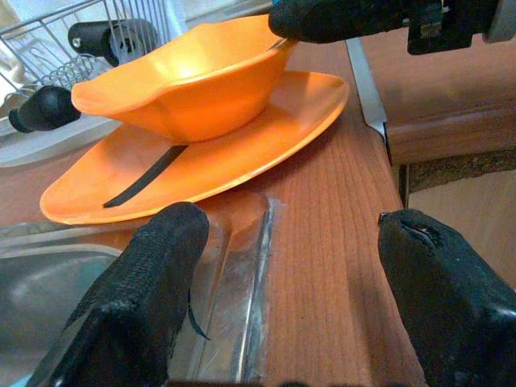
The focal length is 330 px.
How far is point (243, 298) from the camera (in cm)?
13.6
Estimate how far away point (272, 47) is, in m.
0.189
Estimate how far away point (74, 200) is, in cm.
22.4
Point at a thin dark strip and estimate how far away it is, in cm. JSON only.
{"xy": [172, 153], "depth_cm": 25.6}
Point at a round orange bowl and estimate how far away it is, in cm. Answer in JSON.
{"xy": [206, 82], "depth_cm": 17.6}
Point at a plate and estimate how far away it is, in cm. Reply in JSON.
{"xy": [307, 101], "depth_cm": 25.1}
